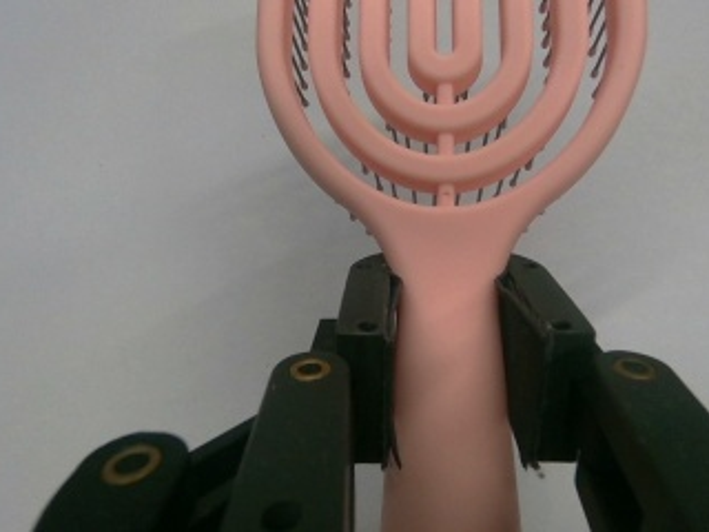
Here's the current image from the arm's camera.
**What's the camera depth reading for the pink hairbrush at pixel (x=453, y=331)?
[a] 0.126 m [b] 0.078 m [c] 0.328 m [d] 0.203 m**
[b]

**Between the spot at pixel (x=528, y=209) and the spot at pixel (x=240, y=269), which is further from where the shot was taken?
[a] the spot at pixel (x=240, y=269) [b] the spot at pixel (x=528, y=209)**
[a]

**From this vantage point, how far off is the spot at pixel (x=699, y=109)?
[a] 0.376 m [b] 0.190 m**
[b]

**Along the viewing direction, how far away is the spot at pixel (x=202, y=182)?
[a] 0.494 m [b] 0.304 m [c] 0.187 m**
[c]

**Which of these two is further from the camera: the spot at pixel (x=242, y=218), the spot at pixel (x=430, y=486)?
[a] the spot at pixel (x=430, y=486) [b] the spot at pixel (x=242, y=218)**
[b]

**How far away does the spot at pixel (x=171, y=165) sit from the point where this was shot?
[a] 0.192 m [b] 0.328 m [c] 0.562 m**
[a]

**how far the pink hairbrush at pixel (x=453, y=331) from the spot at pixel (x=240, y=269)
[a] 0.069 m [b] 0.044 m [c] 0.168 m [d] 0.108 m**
[d]

